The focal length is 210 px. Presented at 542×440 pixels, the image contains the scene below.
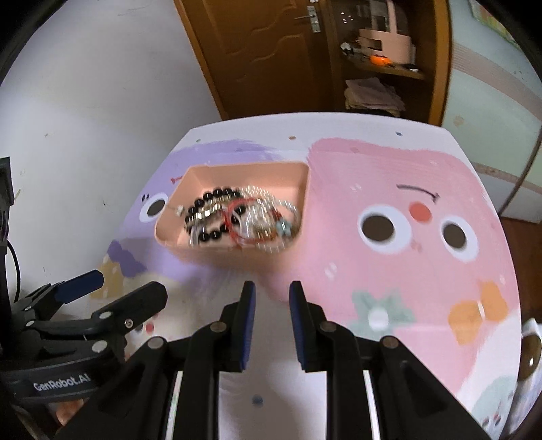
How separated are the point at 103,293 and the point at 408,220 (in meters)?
0.459

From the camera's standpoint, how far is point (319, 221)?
239 mm

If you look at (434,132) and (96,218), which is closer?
(434,132)

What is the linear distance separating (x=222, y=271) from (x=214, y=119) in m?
1.465

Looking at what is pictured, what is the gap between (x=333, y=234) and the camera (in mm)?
226

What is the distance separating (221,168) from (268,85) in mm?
1257

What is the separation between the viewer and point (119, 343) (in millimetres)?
62

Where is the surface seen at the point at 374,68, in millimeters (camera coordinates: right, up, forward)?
(378, 604, 509)

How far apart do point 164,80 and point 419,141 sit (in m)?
1.207

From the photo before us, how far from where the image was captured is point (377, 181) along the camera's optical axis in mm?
256

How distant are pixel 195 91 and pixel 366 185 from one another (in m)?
1.346

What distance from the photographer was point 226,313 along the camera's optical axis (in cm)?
9.2

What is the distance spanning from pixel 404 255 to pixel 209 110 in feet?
4.979

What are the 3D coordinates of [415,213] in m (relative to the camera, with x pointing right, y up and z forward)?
(0.181, 0.025, 0.216)

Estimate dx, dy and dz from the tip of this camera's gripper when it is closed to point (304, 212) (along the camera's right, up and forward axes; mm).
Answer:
(29, 56, 62)

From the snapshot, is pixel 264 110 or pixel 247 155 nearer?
pixel 247 155

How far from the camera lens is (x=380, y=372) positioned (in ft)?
0.180

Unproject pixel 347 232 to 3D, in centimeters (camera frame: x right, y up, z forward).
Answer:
(8.6, 0.1, 22.4)

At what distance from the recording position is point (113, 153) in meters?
0.641

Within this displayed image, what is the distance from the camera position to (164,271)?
0.803 ft

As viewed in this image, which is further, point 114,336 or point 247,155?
point 247,155

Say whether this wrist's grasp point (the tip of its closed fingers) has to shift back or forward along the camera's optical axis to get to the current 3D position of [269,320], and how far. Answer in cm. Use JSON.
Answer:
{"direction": "forward", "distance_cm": 5.9}

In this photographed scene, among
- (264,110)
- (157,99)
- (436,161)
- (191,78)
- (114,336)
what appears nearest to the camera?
(114,336)

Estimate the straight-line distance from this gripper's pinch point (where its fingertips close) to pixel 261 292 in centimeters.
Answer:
8.0

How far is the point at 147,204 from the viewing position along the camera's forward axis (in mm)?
341

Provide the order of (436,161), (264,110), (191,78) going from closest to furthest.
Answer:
1. (436,161)
2. (191,78)
3. (264,110)

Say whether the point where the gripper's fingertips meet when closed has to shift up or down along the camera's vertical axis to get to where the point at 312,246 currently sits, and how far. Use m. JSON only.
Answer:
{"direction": "up", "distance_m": 0.022}
